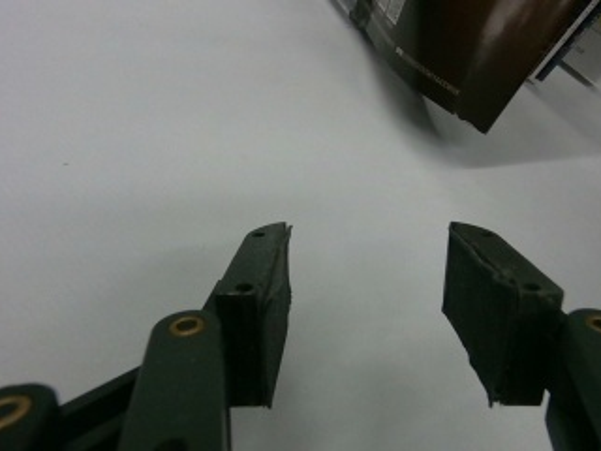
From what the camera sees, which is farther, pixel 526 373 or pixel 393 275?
pixel 393 275

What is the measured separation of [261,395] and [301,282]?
2.32 inches

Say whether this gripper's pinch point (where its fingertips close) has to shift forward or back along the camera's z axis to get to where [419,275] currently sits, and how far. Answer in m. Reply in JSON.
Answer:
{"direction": "forward", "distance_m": 0.034}

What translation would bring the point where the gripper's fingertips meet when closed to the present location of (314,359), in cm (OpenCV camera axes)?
(-1.5, 3.1, 0.4)

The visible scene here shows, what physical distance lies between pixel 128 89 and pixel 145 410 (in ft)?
0.485

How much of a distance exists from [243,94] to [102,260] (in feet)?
0.329

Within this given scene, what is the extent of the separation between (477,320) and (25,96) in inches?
6.46

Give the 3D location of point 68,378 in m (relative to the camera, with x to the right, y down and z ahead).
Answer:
(-0.054, 0.036, 0.099)

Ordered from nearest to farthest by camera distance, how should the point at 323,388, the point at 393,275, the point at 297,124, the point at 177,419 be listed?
the point at 177,419, the point at 323,388, the point at 393,275, the point at 297,124

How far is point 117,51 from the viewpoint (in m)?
0.182

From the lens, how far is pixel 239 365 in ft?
0.240

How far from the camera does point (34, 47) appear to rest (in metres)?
0.169

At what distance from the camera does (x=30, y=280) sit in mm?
111

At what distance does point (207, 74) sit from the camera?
0.621ft

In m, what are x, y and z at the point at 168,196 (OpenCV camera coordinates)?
(-0.044, -0.010, 0.140)

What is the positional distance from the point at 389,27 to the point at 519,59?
70 millimetres

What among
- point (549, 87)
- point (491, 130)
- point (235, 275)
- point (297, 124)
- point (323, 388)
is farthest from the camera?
point (549, 87)

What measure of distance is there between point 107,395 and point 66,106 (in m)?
0.126

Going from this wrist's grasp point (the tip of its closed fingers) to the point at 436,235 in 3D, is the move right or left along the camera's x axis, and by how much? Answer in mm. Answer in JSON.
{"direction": "right", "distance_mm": 36}

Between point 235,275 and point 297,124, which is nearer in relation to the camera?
point 235,275

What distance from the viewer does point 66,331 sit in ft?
0.346

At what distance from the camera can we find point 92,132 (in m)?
0.149

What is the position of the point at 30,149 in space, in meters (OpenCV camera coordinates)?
(-0.086, -0.024, 0.138)

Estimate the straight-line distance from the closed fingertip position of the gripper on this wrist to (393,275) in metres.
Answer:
0.035

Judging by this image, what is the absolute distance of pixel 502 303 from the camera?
69mm

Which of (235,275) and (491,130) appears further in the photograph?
(491,130)

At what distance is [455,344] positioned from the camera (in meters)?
0.129
